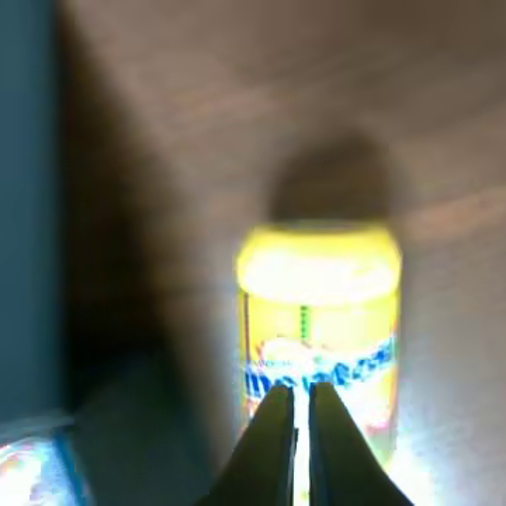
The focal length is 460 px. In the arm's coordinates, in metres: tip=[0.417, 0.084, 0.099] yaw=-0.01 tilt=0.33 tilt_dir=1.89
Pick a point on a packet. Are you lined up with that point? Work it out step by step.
Packet: pixel (318, 304)
Spot straight below the gripper: (314, 337)
Gap right in the image: about 0.001 m
Gap up in the image: about 0.011 m
Image right, in the arm's axes = (cos(yaw), sin(yaw)) = (cos(-0.01), sin(-0.01)) = (1.000, -0.010)
Image up, in the arm's axes = (-sin(yaw), cos(yaw)) = (0.010, 1.000)
Move = gap right * image right + gap up * image up = 0.001 * (1.000, -0.010) + 0.011 * (0.010, 1.000) = (0.001, 0.011) m
Target = tip + move = (0.417, 0.084) + (0.001, 0.011) = (0.418, 0.095) m
Distance to move = sqrt(0.001^2 + 0.011^2) = 0.011 m
Lined up (within 0.02 m)? 0.011 < 0.02, so yes
